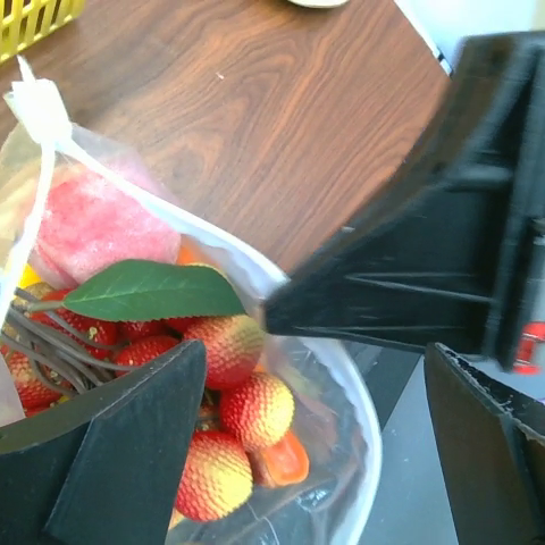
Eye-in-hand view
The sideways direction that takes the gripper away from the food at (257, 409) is right.
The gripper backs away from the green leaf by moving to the right.
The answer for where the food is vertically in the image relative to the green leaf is down.
